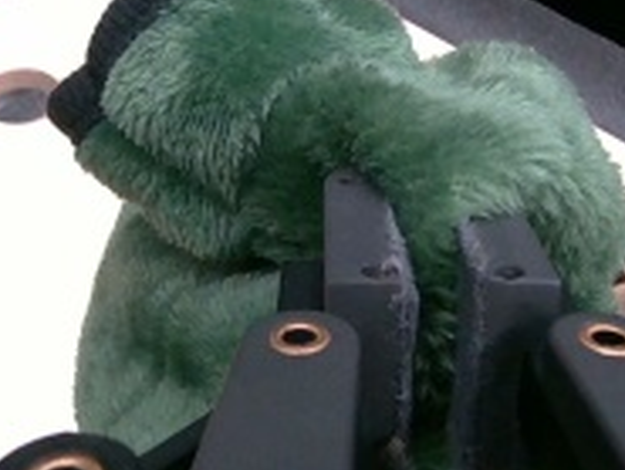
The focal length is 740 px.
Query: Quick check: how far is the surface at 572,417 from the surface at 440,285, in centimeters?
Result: 2.9 cm
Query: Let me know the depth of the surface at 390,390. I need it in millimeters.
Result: 84 mm
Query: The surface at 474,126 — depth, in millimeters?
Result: 100 mm
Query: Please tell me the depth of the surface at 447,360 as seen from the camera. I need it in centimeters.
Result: 9.3 cm
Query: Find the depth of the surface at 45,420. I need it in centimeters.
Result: 35.4 cm
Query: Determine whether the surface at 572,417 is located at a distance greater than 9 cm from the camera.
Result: No
